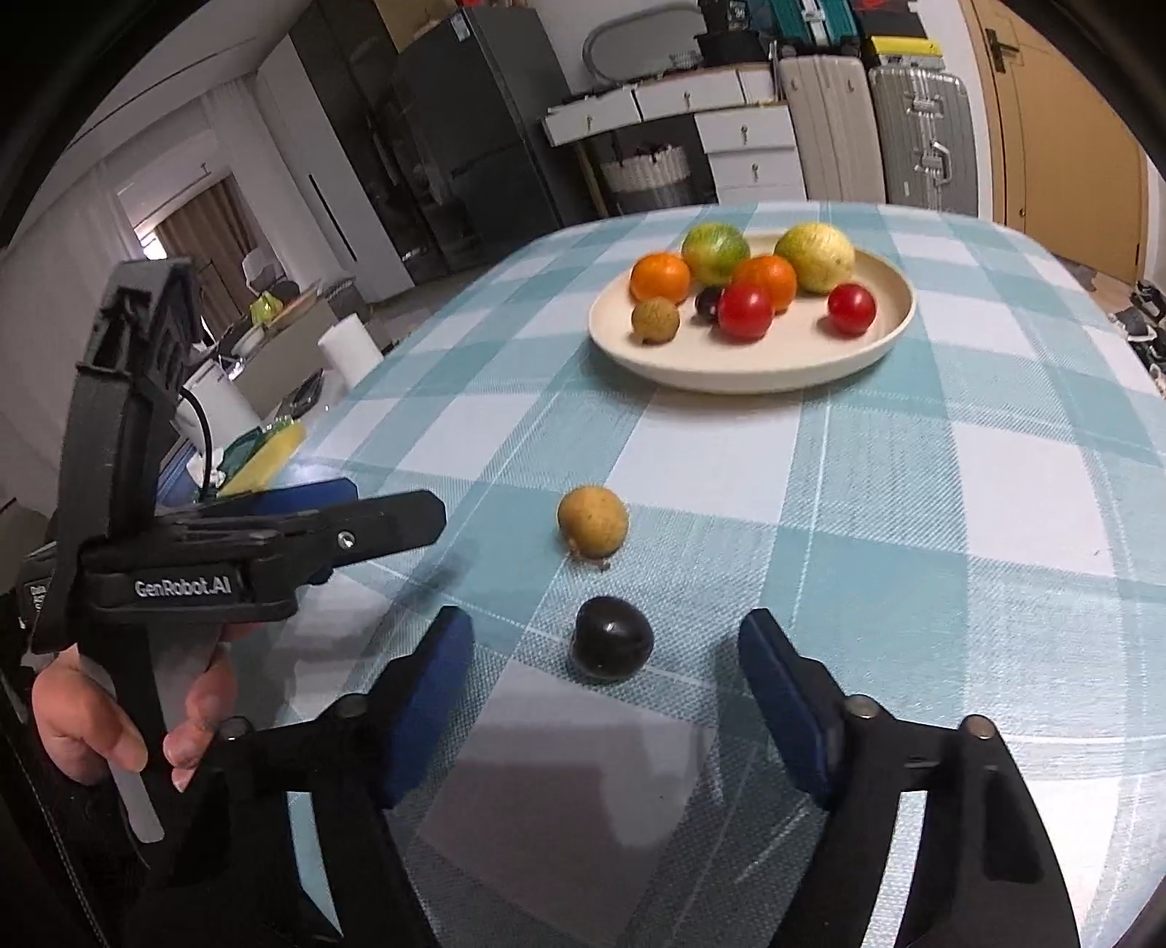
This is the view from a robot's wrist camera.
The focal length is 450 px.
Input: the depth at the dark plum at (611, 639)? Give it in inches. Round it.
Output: Somewhere near 5 inches.
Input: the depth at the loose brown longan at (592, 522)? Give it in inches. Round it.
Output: Somewhere near 6 inches.
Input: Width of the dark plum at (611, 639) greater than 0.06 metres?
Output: nope
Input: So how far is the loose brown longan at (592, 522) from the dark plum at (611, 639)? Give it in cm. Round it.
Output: About 5 centimetres.
